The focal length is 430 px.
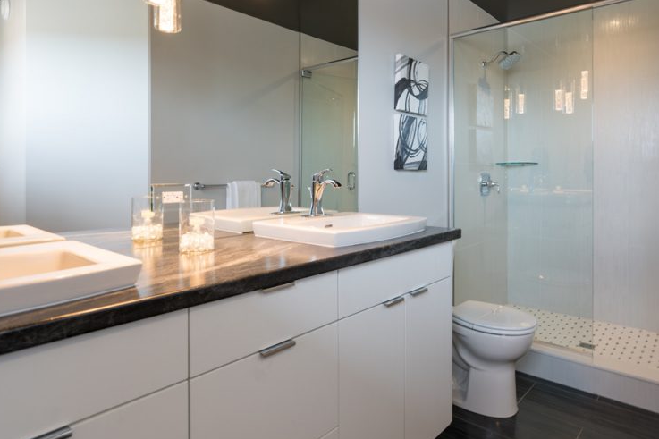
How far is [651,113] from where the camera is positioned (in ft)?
9.36

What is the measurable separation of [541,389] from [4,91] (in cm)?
273

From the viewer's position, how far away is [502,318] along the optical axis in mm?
2211

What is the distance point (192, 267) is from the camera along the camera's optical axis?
3.87 ft

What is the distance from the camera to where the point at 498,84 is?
3.09 meters

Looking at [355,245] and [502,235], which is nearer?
[355,245]

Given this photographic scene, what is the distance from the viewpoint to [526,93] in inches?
120

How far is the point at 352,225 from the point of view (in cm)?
197

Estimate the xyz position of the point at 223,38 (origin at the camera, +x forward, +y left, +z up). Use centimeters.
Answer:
(165, 40, 69)

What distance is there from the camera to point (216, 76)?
1.63 m

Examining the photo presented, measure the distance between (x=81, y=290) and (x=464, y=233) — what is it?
246 cm

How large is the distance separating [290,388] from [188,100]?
1.03 m

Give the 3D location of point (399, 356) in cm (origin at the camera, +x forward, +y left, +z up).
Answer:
(160, -26, -50)

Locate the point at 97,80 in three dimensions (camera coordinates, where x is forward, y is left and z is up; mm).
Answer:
(1366, 704, 430)

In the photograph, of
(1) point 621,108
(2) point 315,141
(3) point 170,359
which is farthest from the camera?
(1) point 621,108

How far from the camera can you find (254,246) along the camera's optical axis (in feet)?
4.93

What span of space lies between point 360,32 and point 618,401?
238 cm

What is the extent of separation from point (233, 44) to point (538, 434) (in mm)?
2180

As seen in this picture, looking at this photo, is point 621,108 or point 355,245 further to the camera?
point 621,108

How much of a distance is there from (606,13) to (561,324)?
7.53ft

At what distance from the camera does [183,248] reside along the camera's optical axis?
139 cm

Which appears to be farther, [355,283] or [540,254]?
[540,254]

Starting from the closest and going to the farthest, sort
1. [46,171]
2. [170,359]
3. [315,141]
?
[170,359], [46,171], [315,141]
